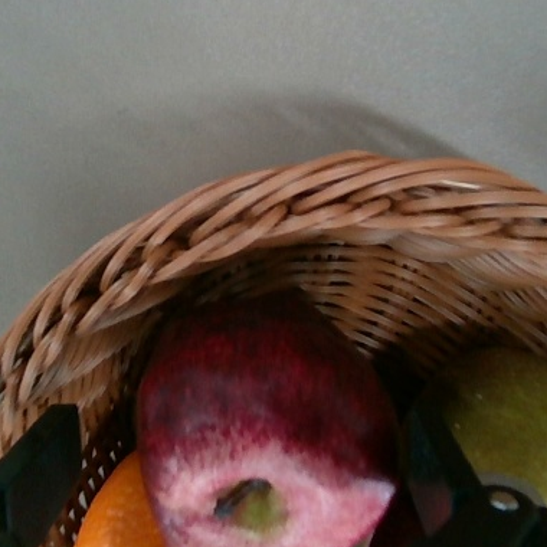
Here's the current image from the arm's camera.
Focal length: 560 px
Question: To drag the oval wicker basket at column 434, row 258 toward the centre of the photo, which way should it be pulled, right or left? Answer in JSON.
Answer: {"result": "left"}

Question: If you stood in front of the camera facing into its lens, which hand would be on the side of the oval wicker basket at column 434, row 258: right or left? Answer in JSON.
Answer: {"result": "left"}

